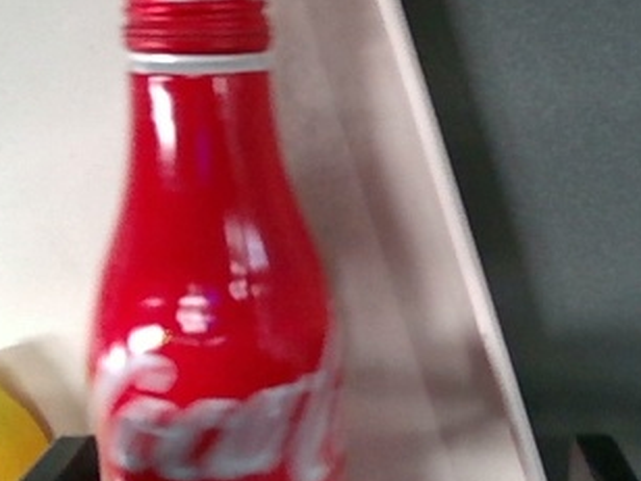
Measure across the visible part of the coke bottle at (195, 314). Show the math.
Real span ≈ 4.4 cm
Endpoints: (97, 317), (328, 310)
Span in the image = sqrt((328 - 97)^2 + (317 - 310)^2) = 231 px
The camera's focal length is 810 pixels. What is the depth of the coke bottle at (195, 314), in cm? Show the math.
Depth = focal length * real span / span in the image = 810 * 4.4 / 231 = 15.4 cm
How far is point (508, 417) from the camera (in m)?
0.180
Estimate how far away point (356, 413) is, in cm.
19.2
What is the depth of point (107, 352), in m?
0.150
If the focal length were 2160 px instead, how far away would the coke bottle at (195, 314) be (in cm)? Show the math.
Depth = focal length * real span / span in the image = 2160 * 4.4 / 231 = 41.1 cm
